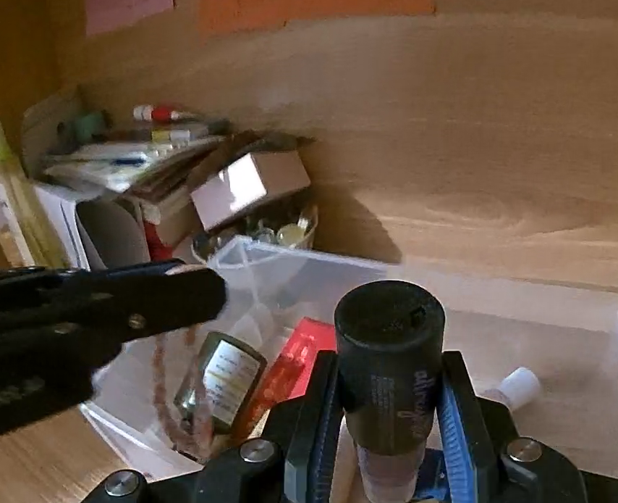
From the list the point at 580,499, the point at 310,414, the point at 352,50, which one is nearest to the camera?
the point at 580,499

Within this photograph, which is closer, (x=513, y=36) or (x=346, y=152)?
(x=513, y=36)

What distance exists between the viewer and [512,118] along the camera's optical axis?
0.280m

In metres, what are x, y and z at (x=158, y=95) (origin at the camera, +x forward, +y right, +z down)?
(0.427, -0.161, -0.159)

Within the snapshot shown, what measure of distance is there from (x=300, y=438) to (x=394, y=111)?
0.945 ft

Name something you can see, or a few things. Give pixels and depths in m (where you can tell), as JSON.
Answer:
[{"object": "red packet", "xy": [295, 362], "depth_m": 0.275}, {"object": "dark-capped tube", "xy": [393, 377], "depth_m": 0.096}, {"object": "clear plastic bin", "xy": [606, 355]}, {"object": "dark green bottle", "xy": [223, 377], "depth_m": 0.246}, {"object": "small white-capped bottle", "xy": [512, 384], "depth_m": 0.230}]

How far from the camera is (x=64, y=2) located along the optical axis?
1.391ft

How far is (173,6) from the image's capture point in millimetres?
364

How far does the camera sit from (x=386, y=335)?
96mm

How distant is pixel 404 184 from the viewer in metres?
0.351

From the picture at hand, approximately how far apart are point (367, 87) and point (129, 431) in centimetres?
28.0

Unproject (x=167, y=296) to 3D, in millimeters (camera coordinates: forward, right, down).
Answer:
(144, -48, 15)

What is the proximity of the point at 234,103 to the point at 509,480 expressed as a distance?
38.3 cm

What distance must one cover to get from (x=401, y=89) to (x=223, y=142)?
15.8 cm

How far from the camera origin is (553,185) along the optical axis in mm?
289

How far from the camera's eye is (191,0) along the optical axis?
0.352 m

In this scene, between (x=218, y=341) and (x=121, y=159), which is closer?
(x=218, y=341)

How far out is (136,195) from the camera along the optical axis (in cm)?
34.4
